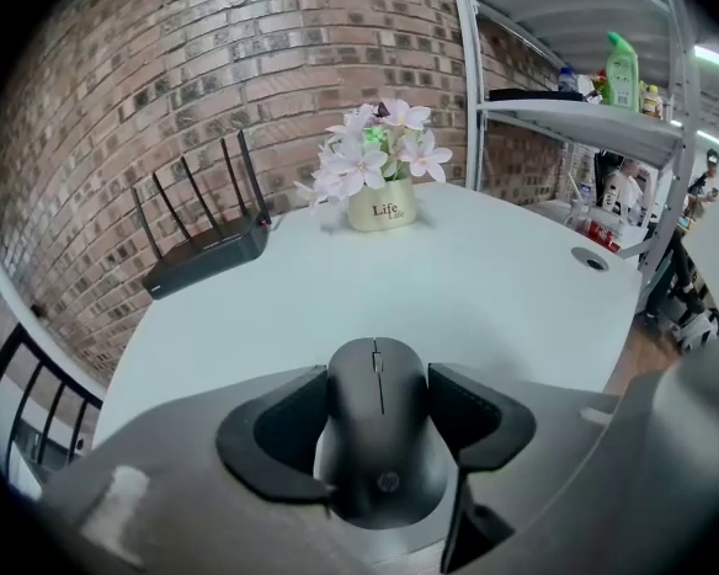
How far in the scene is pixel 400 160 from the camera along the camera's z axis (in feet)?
0.708

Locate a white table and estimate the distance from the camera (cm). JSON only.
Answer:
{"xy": [472, 286], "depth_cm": 17.2}

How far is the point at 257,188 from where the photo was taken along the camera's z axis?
0.324 metres

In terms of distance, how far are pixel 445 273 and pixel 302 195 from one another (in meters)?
0.240

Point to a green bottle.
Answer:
[622, 70]

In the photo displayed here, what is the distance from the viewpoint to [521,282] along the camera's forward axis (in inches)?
6.28

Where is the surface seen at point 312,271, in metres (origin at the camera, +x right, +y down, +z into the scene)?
(-0.062, -0.021, 0.240)

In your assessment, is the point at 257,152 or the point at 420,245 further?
the point at 257,152

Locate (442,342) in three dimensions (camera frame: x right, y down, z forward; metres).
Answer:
(0.064, 0.044, 0.135)

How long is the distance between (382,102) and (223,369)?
1.087ft

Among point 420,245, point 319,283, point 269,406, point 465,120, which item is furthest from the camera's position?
point 465,120

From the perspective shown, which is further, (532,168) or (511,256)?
(532,168)

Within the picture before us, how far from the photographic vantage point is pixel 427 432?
0.099 metres

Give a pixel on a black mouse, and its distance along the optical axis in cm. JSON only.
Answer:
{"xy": [379, 438], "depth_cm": 8.8}

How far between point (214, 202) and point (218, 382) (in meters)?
0.490

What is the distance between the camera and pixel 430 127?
43.2cm

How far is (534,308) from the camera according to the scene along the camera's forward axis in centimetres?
13.4

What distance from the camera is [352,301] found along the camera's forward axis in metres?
0.189

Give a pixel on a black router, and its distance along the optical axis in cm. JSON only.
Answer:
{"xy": [206, 256], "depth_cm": 25.9}

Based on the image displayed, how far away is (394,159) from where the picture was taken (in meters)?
0.214

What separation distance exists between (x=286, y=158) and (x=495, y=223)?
1.646 ft
